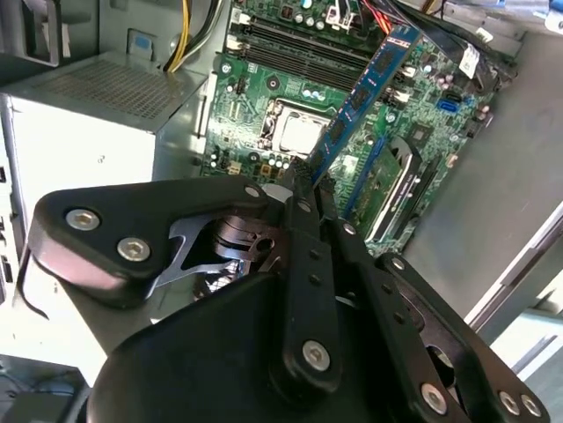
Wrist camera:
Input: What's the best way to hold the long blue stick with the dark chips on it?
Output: Gently, by its edges
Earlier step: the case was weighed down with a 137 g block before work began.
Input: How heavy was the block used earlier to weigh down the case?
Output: 137 g
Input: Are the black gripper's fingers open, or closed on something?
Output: Closed on a blue stick
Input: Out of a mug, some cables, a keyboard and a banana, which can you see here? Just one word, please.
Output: Cables
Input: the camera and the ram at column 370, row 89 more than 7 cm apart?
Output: yes
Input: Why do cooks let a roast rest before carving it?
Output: So it keeps its juices
